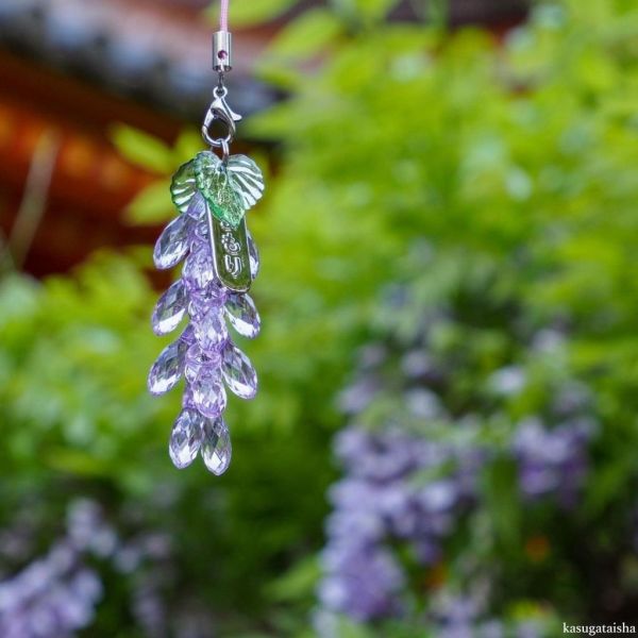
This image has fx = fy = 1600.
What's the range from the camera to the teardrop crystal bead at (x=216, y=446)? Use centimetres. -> 30.0 cm
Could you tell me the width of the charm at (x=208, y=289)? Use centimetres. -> 1.7 cm
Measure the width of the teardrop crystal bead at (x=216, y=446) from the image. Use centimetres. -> 0.6 cm
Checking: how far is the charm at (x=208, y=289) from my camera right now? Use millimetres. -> 308 mm
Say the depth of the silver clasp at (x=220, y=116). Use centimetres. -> 30.9 cm
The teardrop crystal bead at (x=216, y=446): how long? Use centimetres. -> 1.1 cm
